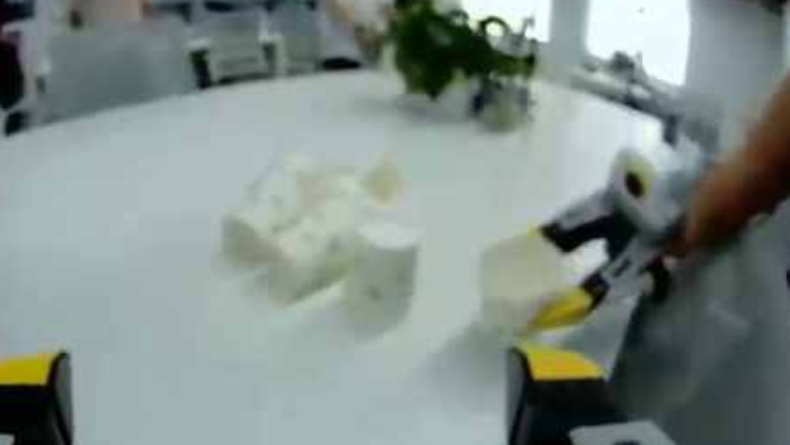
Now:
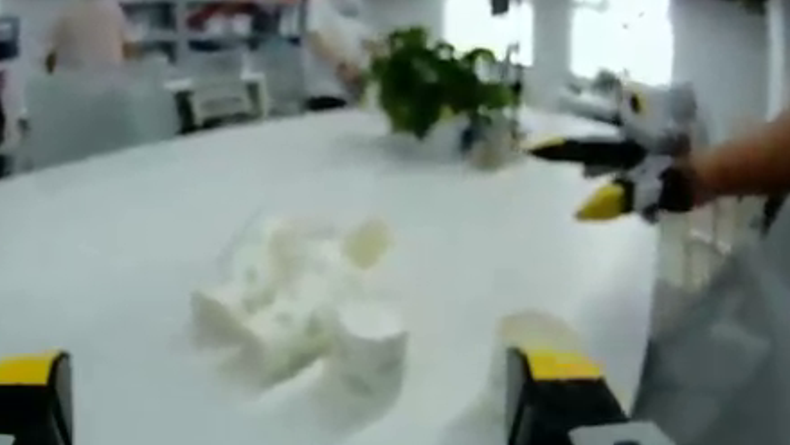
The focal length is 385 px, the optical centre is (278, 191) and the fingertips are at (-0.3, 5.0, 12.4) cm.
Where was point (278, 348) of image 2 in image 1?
[302, 266]
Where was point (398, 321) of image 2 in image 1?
[412, 236]
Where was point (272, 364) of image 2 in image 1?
[296, 282]
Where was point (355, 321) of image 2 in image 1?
[374, 234]
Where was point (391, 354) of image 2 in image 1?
[405, 265]
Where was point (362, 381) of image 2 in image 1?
[379, 290]
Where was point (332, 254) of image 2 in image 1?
[351, 186]
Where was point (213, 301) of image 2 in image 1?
[243, 223]
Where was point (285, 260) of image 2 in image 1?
[307, 195]
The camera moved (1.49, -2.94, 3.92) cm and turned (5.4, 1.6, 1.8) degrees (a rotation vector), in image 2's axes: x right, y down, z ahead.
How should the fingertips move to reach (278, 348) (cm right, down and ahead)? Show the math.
Same point in image 1: (302, 266)
Lens distortion: too large to triangulate
Depth ≈ 28.8 cm
Right of the camera ≈ -0.1 cm
Down from the camera ≈ 12.4 cm
Offset = (right, down, depth) − fingertips = (-0.1, 12.4, 28.8) − (-0.3, 5.0, 12.4) = (0.2, 7.4, 16.4) cm
Between the fingers? no
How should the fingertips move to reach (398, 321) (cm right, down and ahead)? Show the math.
Same point in image 1: (412, 236)
Lens distortion: too large to triangulate
Depth ≈ 25.2 cm
Right of the camera ≈ 8.5 cm
Down from the camera ≈ 9.2 cm
Offset = (right, down, depth) − fingertips = (8.5, 9.2, 25.2) − (-0.3, 5.0, 12.4) = (8.8, 4.2, 12.8) cm
Between the fingers? no
